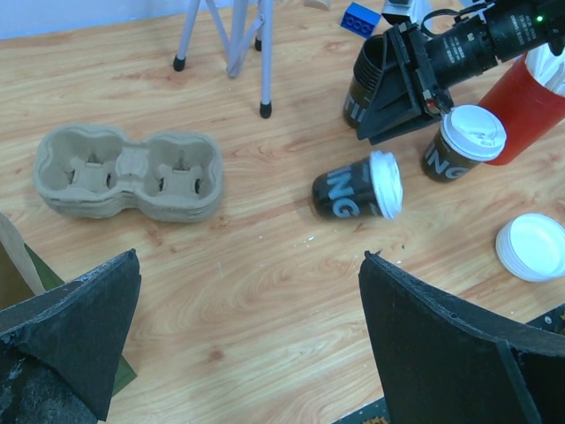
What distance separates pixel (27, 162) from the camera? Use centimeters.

I'd say 49.8 cm.

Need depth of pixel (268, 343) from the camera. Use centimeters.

It's 45.3 cm away.

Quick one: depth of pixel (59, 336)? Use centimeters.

The camera is 8.2 cm from pixel (59, 336).

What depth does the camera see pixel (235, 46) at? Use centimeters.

About 59.5 cm from the camera.

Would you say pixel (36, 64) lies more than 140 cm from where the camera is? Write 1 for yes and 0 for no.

0

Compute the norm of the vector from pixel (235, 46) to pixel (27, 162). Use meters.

They're about 0.350 m apart.

